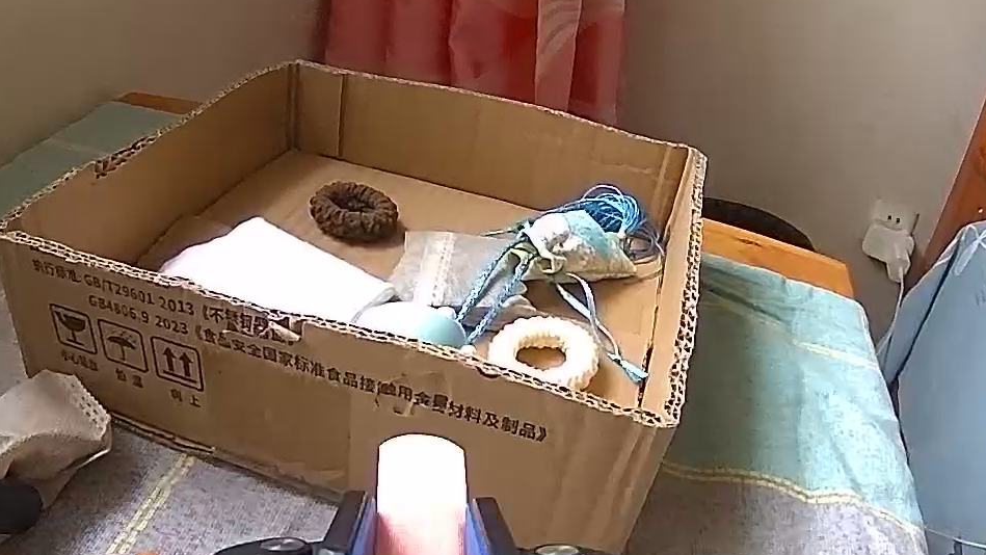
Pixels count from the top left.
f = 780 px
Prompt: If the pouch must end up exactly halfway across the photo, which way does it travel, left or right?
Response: right

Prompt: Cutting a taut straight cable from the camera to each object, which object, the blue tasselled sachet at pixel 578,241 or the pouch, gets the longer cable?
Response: the blue tasselled sachet

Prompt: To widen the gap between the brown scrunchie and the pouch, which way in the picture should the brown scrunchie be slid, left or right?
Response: right

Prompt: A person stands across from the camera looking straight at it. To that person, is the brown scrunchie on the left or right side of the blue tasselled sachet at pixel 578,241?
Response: right

